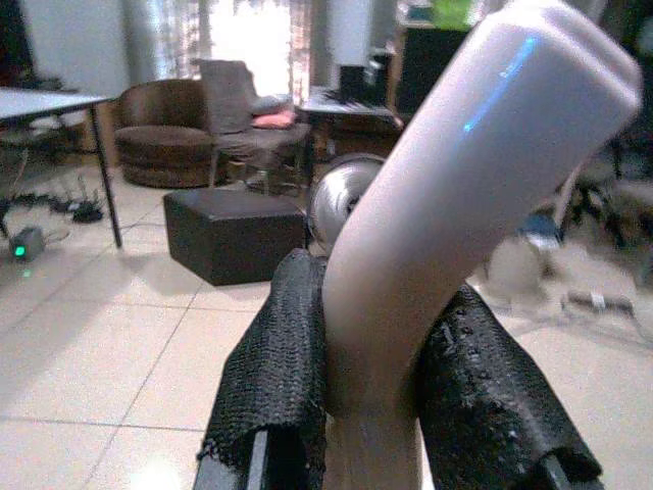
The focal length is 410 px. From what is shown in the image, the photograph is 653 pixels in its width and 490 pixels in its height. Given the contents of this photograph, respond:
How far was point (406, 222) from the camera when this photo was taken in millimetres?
62

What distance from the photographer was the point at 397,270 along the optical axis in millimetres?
63

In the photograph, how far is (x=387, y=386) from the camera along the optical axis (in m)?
0.073

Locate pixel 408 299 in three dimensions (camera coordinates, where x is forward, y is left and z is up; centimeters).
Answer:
(6.4, -1.3, -0.9)

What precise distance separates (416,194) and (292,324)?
2.8cm

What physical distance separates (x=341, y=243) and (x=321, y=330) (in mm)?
15

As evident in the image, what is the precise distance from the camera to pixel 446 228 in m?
0.060

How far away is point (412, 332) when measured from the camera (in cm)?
6.7

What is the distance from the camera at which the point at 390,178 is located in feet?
0.215

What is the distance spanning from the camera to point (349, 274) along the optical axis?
68 mm

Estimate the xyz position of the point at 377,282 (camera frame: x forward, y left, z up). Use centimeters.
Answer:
(6.5, -0.8, -0.6)

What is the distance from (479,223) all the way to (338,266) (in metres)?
0.024

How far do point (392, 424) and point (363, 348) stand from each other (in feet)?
0.064

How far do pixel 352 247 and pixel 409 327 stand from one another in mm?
16

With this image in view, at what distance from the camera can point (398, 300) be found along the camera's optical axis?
0.065 metres

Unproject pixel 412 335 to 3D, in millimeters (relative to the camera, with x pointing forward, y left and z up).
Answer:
(67, -14, -15)

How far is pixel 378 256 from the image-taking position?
64mm

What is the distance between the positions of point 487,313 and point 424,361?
0.52 inches
